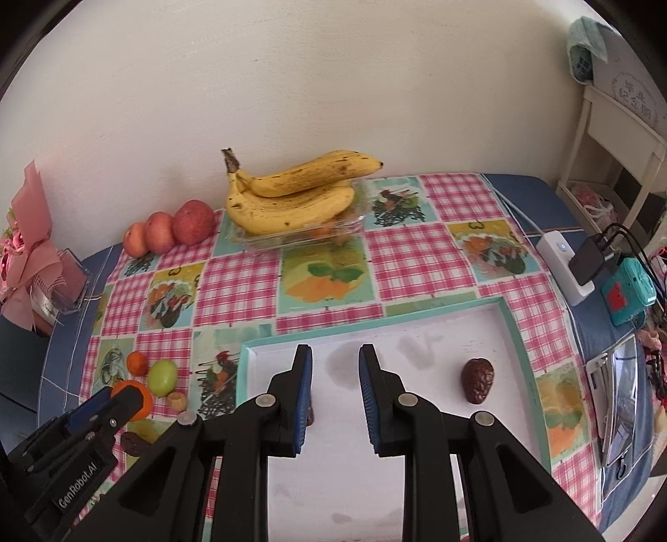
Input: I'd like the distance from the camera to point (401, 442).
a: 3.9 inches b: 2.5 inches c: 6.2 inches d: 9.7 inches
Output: b
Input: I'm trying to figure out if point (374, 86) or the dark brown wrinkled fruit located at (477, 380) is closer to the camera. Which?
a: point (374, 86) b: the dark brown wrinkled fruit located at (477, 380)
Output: b
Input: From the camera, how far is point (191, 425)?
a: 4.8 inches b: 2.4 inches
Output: b
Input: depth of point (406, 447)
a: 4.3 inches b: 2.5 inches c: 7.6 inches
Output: b
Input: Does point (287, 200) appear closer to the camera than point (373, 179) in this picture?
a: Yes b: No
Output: a
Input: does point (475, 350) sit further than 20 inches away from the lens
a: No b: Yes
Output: a
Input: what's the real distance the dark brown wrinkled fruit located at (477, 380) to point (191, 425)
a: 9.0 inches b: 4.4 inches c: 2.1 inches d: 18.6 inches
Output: a
